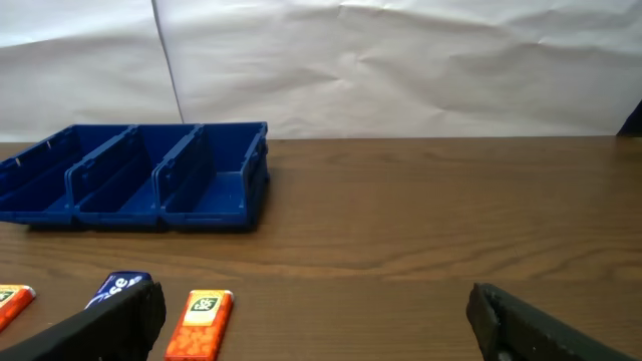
> Down or up in the picture: which way must the orange packet located at column 197, row 337 go to end up at the blue tray located at column 177, row 174?
up
> Image-frame direction for moving the orange packet located at column 197, row 337 into line with the gripper: left or right?
right
> Would moving the gripper to the right take it toward the blue tray located at column 177, row 174?
No
> From where the camera sits, is the blue tray located at column 177, row 174 farther or closer than the orange packet located at column 197, row 337?
farther
